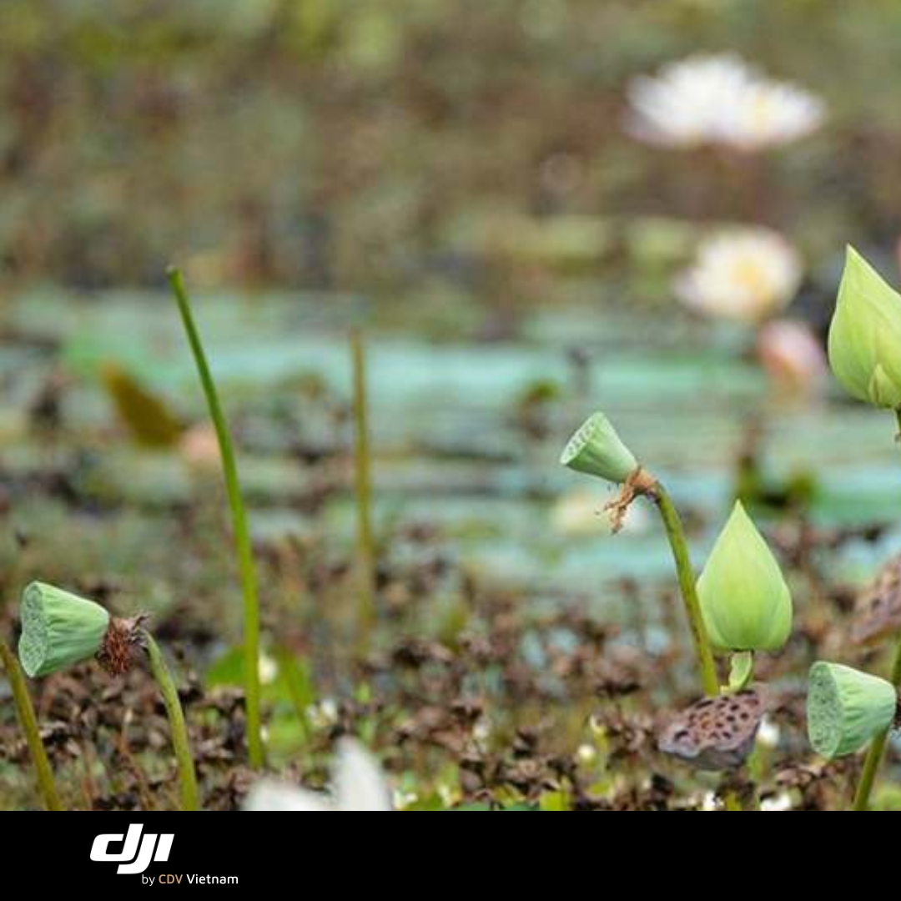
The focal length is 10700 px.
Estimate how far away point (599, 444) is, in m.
5.979
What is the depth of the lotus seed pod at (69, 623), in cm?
597.8
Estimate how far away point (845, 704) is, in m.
5.894
